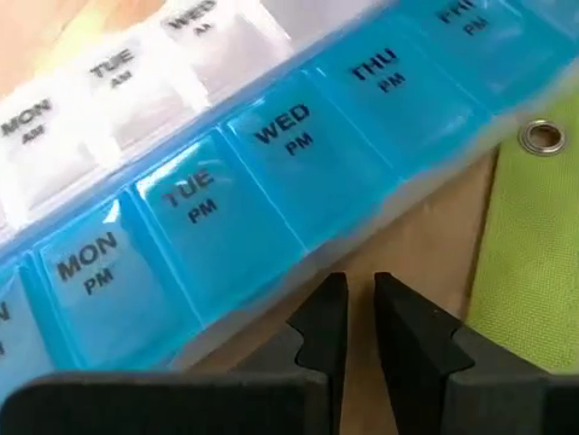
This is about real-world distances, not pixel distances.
how far is it pixel [578, 227] to pixel [531, 336]
Tell me briefly. -> Looks like 1.3 inches.
Of pixel [395, 329] and pixel [74, 221], which sits deeper in the scene? Tell me briefly. -> Pixel [74, 221], by depth.
What's the camera's distance to pixel [280, 319]? Tell me briefly. -> Around 4.4 inches.
What is the direct line distance between pixel [199, 305] and pixel [263, 314]? Answer in a sentence. -> My estimate is 0.9 inches.
If I'm looking through this camera, how far away is pixel [263, 314]? Answer in a sentence. -> It's roughly 4.4 inches from the lens.
Checking: how far is pixel [531, 336] from my camera right now? Tell me briefly. -> Around 3.6 inches.
What's the distance to pixel [578, 227] from the camera position? Answer in a sentence. -> That's 3.8 inches.
